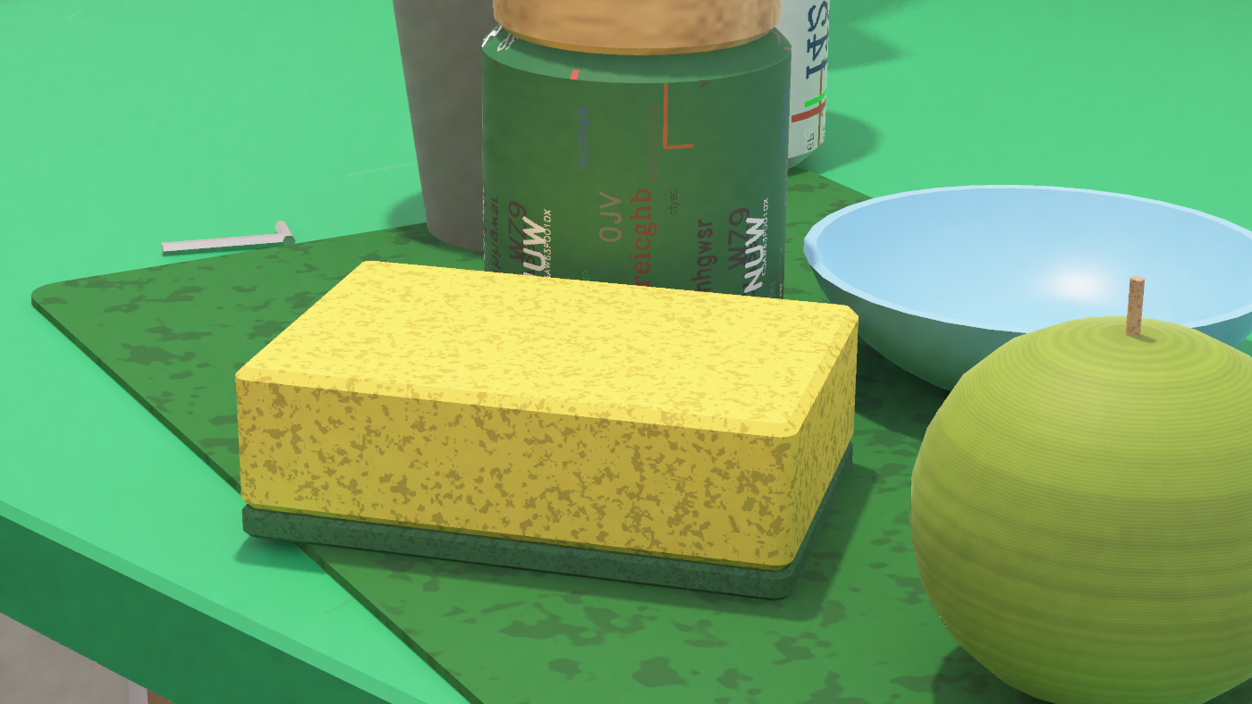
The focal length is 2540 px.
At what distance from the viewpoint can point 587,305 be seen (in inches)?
21.30

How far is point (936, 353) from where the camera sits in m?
0.564

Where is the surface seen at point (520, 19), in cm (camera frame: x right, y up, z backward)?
(-2.3, 7.3, -55.9)

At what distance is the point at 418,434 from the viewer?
497 millimetres

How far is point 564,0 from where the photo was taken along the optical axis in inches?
21.61

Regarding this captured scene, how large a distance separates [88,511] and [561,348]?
4.21 inches

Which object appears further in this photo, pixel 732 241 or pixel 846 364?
pixel 732 241

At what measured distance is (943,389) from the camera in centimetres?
59.7

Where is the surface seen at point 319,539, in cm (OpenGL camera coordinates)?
(-6.2, -3.8, -51.1)

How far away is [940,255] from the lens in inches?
25.31

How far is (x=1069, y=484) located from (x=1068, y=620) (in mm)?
23

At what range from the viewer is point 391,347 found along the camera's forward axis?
51.6 centimetres

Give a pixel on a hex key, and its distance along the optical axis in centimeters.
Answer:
[231,242], 69.7 centimeters

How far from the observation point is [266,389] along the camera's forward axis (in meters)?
0.502

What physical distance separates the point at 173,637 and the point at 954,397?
16.6 cm

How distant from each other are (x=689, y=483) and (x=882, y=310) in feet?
0.320

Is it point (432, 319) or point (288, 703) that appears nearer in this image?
point (288, 703)

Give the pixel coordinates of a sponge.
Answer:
(554, 427)
